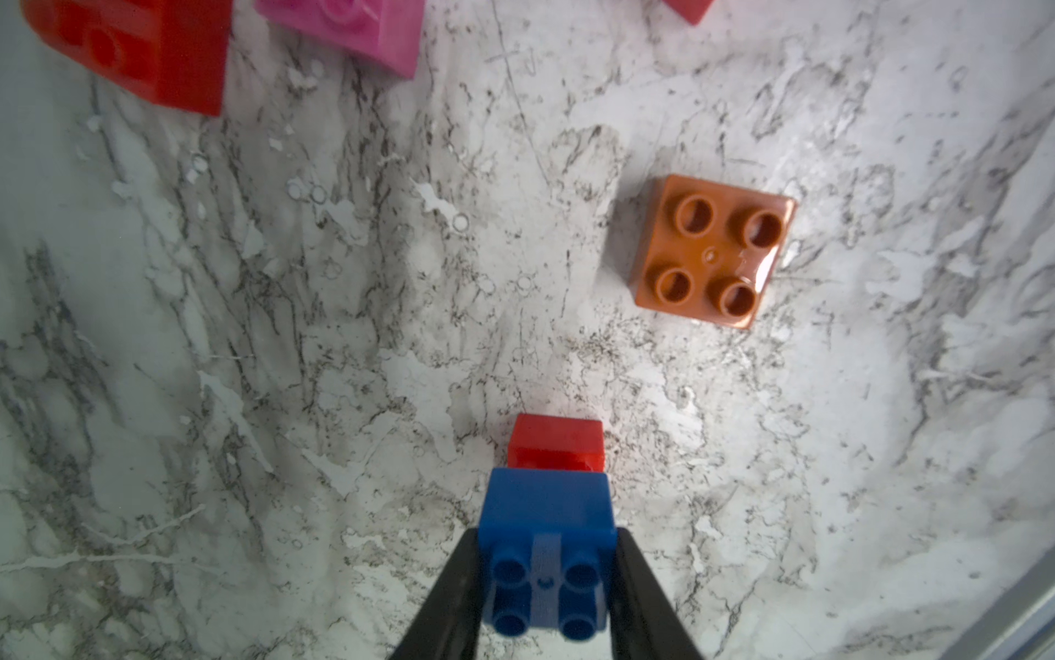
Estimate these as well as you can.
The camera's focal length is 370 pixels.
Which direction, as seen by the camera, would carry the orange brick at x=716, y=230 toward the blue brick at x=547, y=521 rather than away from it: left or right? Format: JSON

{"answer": "left"}

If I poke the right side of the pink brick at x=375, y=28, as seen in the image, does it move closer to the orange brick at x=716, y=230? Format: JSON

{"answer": "no"}

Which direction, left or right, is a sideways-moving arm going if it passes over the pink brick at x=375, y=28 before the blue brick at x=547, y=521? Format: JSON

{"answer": "right"}

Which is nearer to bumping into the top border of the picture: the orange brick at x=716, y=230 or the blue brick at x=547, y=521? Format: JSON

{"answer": "the orange brick"}

